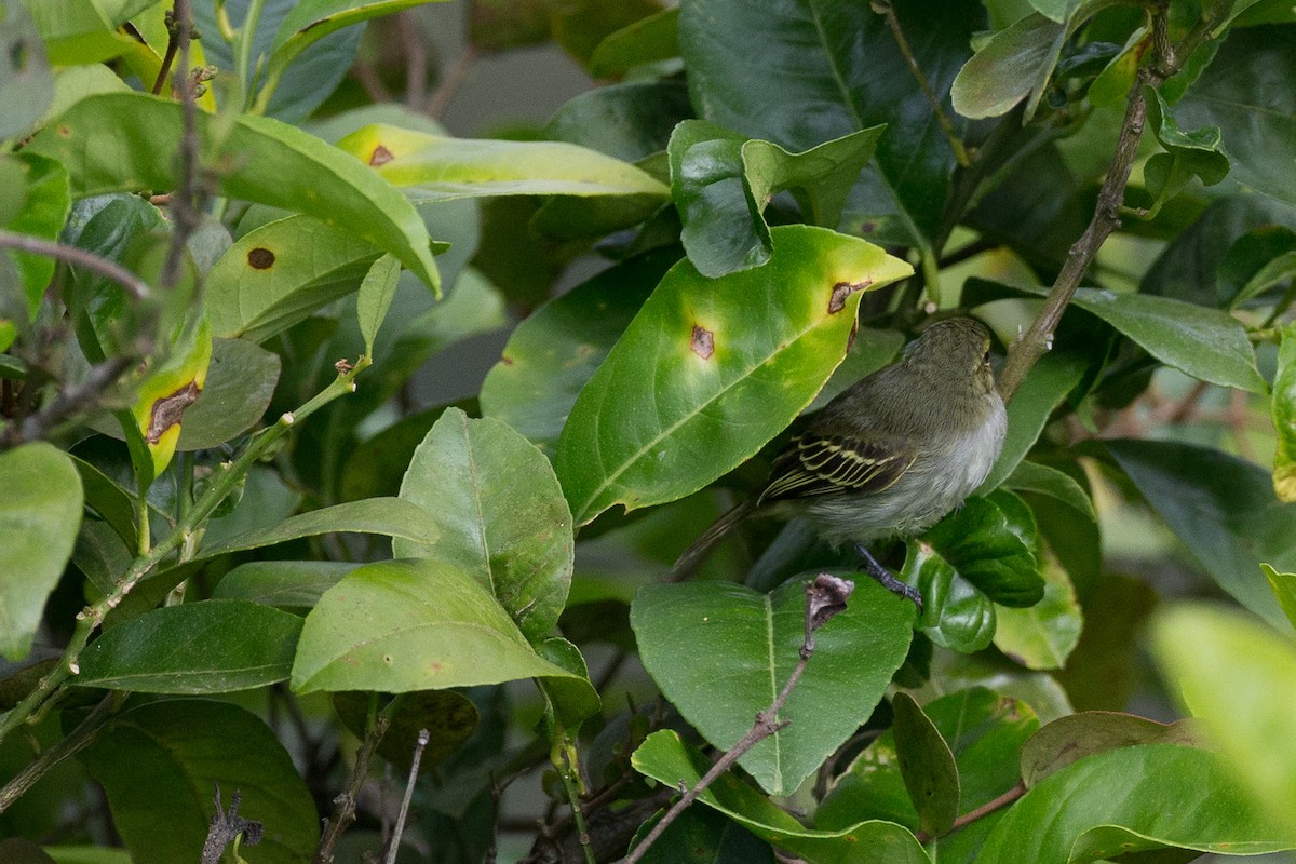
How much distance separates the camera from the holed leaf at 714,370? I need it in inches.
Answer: 16.5 in.
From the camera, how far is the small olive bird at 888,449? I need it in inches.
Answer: Depth: 23.0 in.
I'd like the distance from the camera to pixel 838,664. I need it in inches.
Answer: Maybe 15.5 in.
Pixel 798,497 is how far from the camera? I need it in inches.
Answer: Maybe 22.1 in.
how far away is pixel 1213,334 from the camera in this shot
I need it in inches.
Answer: I'd estimate 17.3 in.
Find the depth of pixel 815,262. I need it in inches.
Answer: Looks like 16.3 in.
